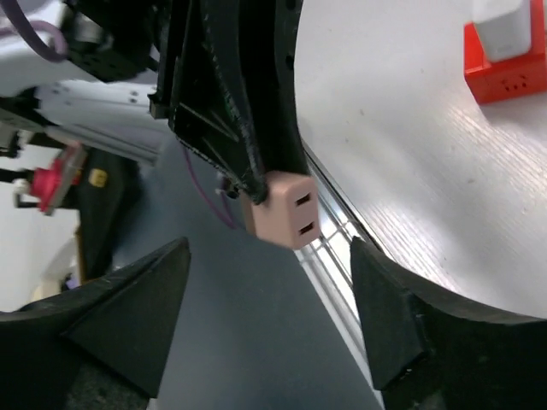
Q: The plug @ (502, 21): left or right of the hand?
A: Confirmed: right.
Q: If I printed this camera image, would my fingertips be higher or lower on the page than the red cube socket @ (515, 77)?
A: The fingertips are lower in the camera image.
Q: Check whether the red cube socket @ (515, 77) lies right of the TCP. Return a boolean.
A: true
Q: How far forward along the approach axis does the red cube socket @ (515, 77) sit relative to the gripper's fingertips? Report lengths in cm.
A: 18.6cm from the fingertips.
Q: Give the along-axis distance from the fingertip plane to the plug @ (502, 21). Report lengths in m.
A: Roughly 0.173m ahead of the tips.
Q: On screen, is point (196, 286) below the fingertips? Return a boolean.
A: True.
